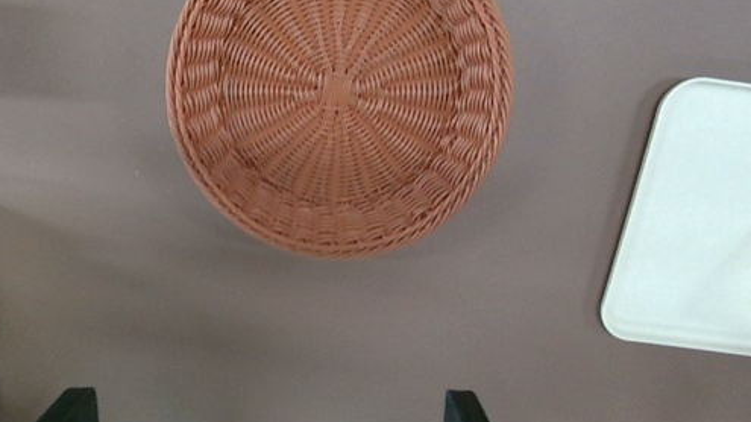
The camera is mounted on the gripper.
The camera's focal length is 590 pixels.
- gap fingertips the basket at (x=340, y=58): 42 cm
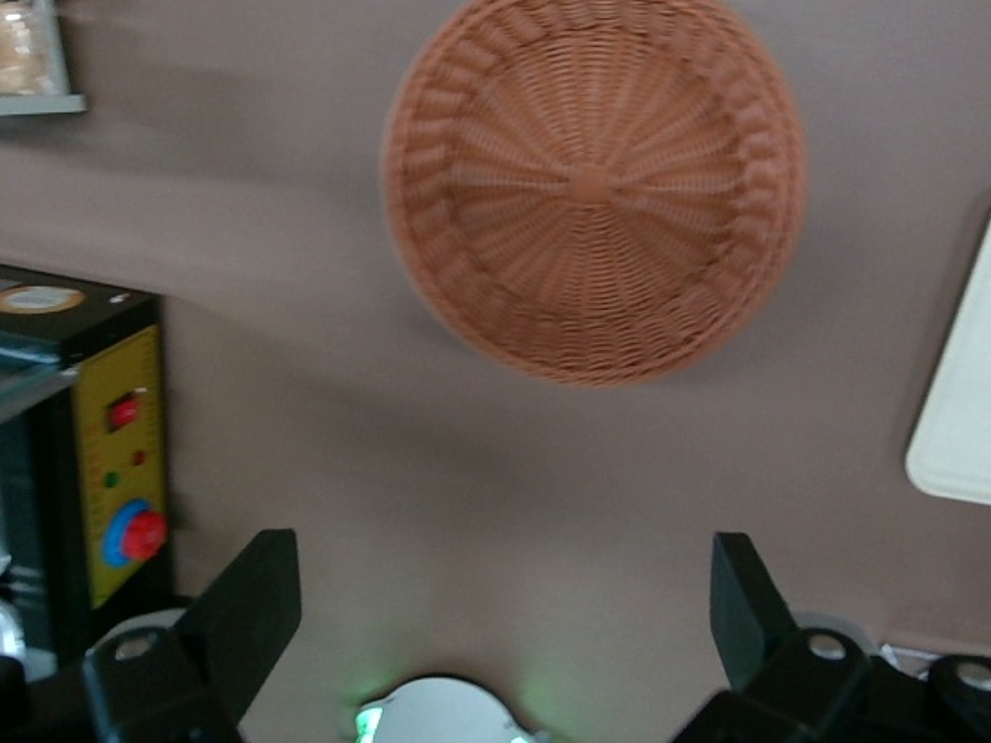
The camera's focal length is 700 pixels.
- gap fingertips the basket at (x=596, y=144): 40 cm
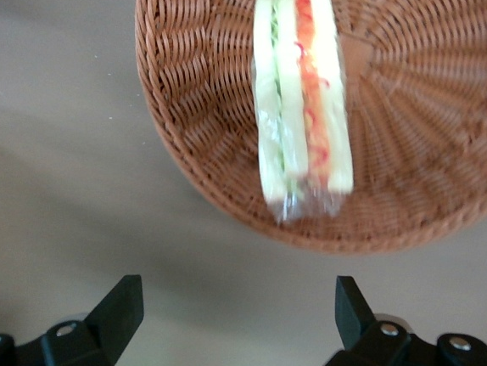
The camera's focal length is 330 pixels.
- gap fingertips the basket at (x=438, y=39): 21 cm
